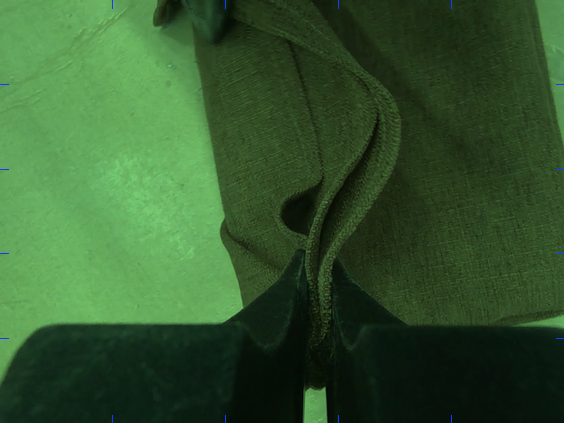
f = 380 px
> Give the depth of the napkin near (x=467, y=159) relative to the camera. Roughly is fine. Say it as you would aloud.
Seven inches
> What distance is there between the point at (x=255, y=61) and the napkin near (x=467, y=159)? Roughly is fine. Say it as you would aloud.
Four inches
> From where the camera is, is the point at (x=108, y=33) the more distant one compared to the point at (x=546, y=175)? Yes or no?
Yes
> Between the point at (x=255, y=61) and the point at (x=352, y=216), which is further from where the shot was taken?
The point at (x=255, y=61)
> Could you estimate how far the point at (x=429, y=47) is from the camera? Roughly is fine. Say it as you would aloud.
Seven inches
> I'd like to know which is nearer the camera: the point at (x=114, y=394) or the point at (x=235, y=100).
The point at (x=114, y=394)
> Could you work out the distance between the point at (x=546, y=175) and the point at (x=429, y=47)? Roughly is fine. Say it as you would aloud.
Three inches
